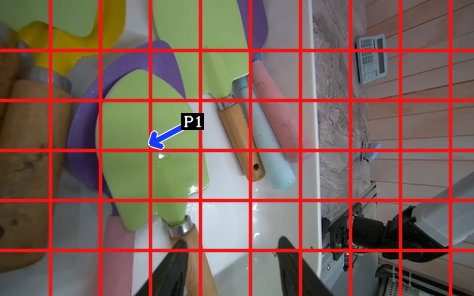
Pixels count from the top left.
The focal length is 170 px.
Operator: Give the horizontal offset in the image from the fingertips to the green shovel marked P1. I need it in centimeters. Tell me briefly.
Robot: Approximately 5.6 centimetres to the left.
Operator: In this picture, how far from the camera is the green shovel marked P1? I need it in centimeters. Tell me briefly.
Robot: Close to 11.3 centimetres.
